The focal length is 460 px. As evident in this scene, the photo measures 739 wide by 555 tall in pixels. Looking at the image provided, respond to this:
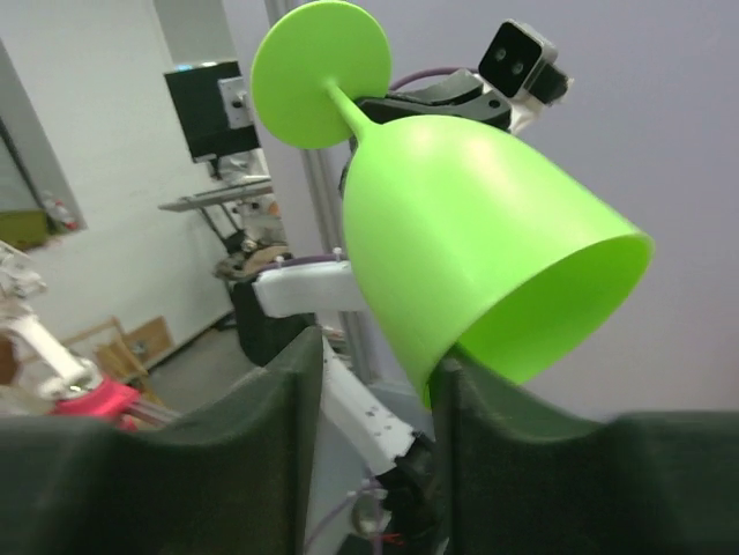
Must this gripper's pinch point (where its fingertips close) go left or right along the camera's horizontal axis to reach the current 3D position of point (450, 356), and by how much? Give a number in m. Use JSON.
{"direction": "right", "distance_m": 0.019}

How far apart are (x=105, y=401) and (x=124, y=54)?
228.0 cm

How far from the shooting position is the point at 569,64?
1.861ft

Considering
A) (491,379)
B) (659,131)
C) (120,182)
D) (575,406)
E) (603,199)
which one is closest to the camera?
(491,379)

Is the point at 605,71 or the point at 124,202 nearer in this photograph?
the point at 605,71

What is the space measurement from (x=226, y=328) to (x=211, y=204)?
6.368 feet

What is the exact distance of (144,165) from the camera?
8.680ft

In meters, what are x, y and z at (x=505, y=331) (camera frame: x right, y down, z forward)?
(0.049, 0.018, 0.172)

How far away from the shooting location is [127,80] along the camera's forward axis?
8.237ft

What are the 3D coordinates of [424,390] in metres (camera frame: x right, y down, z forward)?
(0.013, 0.030, 0.128)

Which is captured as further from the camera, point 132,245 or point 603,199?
point 132,245

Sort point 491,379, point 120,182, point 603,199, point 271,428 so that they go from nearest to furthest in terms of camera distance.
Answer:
point 271,428 < point 491,379 < point 603,199 < point 120,182

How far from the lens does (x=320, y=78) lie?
21.3cm

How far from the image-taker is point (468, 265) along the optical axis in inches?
4.49

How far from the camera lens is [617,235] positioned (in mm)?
113

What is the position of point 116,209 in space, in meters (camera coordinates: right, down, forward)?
(-1.460, -0.412, 2.511)

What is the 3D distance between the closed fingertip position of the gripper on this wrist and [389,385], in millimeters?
840

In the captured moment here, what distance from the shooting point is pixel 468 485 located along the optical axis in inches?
3.01

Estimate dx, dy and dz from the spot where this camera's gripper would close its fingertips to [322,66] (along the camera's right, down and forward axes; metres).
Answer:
(-0.024, -0.117, 0.061)

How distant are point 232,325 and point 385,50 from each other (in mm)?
3146

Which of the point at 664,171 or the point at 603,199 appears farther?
the point at 603,199

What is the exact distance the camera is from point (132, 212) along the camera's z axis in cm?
259.4

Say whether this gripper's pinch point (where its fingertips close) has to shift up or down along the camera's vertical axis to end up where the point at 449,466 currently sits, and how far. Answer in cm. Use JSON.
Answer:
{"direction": "down", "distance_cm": 2.3}

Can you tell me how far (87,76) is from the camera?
91.55 inches

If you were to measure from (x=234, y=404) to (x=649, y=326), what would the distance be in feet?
2.313

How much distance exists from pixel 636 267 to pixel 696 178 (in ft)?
1.716

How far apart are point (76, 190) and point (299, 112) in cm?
262.3
